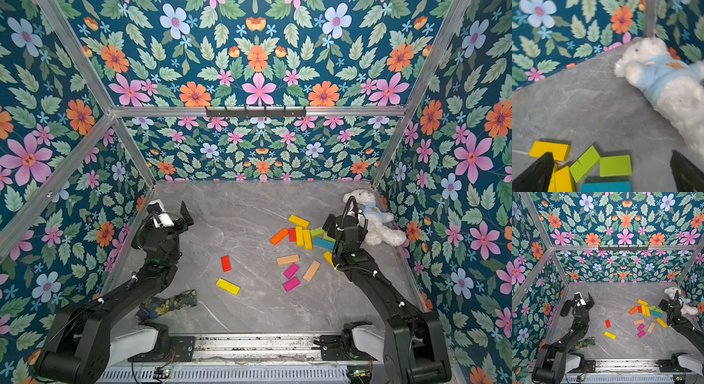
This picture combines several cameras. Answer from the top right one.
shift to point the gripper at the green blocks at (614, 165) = 1.4 centimeters right and 13.8 centimeters down.
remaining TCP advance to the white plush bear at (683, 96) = 10.4 centimeters.
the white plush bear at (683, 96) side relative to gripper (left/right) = Right.
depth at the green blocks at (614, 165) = 23.4 centimeters.
